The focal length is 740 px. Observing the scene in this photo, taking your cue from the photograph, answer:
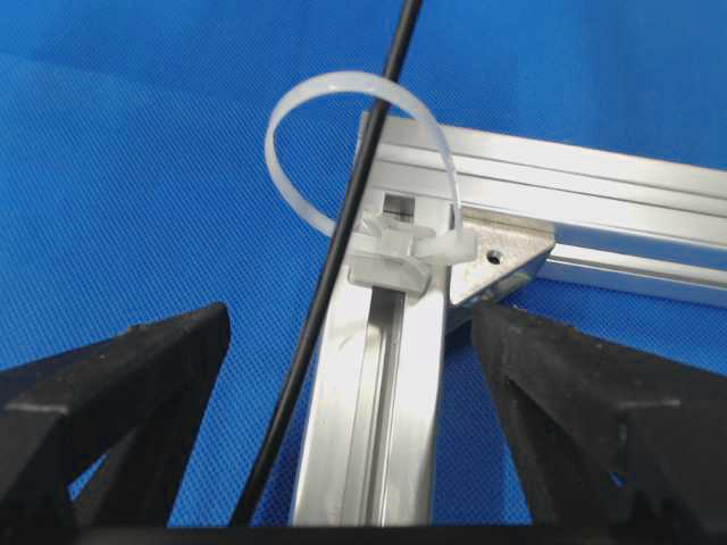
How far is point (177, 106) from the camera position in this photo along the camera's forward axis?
24.3cm

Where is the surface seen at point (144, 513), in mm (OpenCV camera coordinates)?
(-34, 37, 117)

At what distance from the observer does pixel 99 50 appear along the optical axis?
0.828ft

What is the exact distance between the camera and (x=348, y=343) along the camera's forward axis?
6.84 inches

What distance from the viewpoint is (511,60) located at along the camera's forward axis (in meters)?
0.272

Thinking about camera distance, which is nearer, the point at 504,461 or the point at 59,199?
the point at 504,461

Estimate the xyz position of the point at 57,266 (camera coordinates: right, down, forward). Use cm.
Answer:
(-8.4, -0.5, 20.7)

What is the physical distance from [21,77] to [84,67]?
2.0cm

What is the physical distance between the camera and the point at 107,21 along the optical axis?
0.855 ft

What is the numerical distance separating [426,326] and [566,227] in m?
0.053

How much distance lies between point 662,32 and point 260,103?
163mm

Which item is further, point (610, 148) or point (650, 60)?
point (650, 60)

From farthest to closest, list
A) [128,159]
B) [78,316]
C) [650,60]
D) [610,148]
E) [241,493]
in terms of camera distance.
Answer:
[650,60], [610,148], [128,159], [78,316], [241,493]

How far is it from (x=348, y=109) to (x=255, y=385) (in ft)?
0.343

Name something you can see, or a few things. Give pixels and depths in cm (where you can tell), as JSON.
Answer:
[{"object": "wire", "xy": [336, 261]}, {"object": "triangular corner bracket", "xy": [500, 256], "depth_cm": 19.8}]

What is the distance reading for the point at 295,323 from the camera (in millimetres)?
206

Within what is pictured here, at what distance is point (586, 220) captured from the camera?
19.9cm

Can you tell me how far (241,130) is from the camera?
9.46 inches
